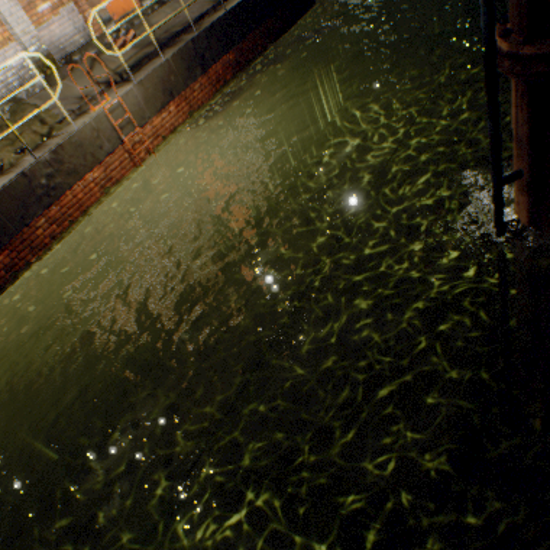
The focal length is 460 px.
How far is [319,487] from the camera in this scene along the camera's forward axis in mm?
7523

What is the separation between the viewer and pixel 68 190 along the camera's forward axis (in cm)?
926

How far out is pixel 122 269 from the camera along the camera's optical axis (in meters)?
10.3

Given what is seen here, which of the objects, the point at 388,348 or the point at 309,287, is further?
the point at 309,287

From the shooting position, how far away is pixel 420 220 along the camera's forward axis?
484 inches

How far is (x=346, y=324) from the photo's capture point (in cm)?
1042

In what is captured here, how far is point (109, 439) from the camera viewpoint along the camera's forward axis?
9554 mm

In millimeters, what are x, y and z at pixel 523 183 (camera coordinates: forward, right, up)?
(4373, 2349, 847)

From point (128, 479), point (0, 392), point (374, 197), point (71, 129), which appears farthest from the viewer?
point (374, 197)

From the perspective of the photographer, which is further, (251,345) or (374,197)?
(374,197)

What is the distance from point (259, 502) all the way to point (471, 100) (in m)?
14.5

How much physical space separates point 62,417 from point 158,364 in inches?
88.0

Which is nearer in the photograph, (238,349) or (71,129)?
(71,129)

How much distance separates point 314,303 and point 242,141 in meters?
4.88

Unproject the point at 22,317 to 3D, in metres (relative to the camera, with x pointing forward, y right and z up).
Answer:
(8.69, -4.52, -0.83)

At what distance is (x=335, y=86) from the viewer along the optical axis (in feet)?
53.8

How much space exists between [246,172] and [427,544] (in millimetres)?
10116

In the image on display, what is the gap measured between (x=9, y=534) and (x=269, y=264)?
8.08m

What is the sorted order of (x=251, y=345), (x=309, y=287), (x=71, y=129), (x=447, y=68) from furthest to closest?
(x=447, y=68)
(x=309, y=287)
(x=251, y=345)
(x=71, y=129)

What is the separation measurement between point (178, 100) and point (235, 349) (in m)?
5.74

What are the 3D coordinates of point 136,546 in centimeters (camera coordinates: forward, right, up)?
(792, -249, -489)

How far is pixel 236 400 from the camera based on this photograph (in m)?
9.77

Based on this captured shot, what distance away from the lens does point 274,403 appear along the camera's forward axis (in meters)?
9.47
